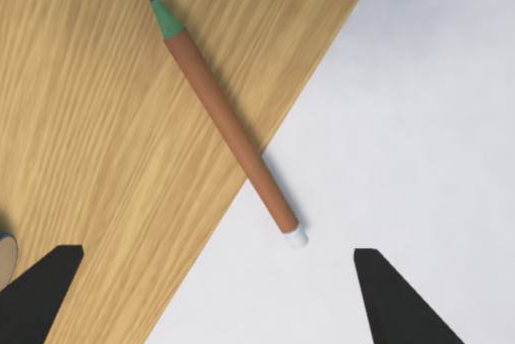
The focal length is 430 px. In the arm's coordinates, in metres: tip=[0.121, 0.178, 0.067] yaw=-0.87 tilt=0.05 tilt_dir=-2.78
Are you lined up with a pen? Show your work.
Pen: at (227, 121)
Where the gripper would land: (233, 148)
Gap right in the image ~ -0.002 m
Gap up in the image ~ 0.013 m
Image right, in the arm's axes = (cos(yaw), sin(yaw)) = (cos(-0.87), sin(-0.87)) = (0.645, -0.764)
Image up, in the arm's axes = (-sin(yaw), cos(yaw)) = (0.764, 0.645)
Move = gap right * image right + gap up * image up = -0.002 * (0.645, -0.764) + 0.013 * (0.764, 0.645) = (0.009, 0.010) m
Goal = tip + move = (0.121, 0.178) + (0.009, 0.010) = (0.130, 0.188) m
Length of the move = sqrt(0.009**2 + 0.010**2) = 0.013 m
Lined up (within 0.02 m)? 0.013 < 0.02, so yes
